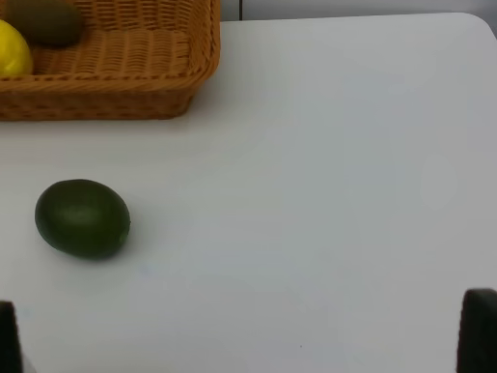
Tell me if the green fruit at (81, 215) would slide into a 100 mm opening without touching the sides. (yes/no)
yes
